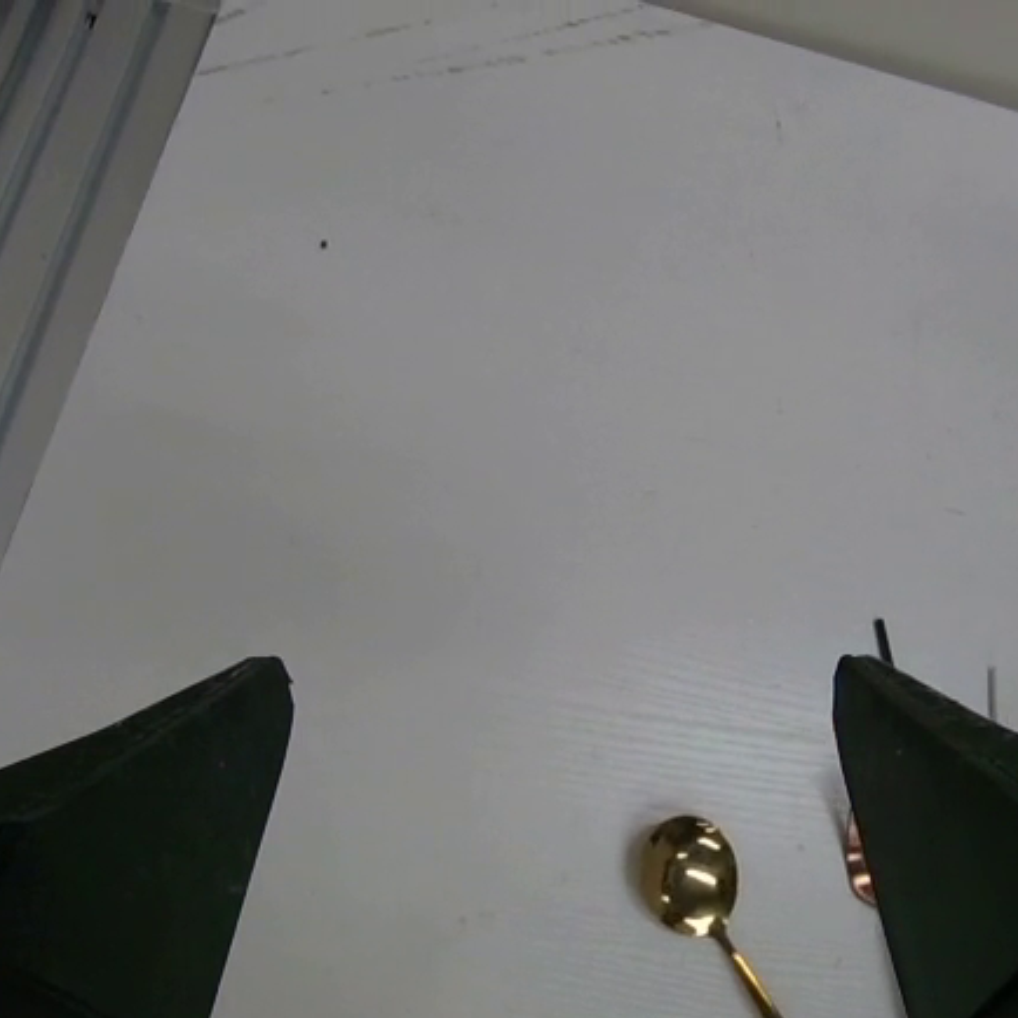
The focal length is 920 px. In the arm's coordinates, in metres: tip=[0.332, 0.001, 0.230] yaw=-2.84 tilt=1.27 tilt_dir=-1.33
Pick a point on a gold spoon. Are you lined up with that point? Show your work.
Gold spoon: pixel (690, 880)
Where the gripper would land, going straight down: (465, 825)
Offset right in the picture ≈ 0.082 m
Offset up in the picture ≈ -0.020 m
Picture right, in the arm's axes = (cos(yaw), sin(yaw)) = (cos(-2.84), sin(-2.84)) = (-0.955, -0.297)
Picture up, in the arm's axes = (-sin(yaw), cos(yaw)) = (0.297, -0.955)
Move = offset right × picture right + offset up × picture up = 0.082 × (-0.955, -0.297) + (-0.020) × (0.297, -0.955) = (-0.084, -0.005) m
Target = tip + move = (0.332, 0.001) + (-0.084, -0.005) = (0.248, -0.004) m
Length of the move = √((-0.084)² + (-0.005)²) = 0.084 m
Lined up (within 0.02 m)? 0.084 ≥ 0.02, so no
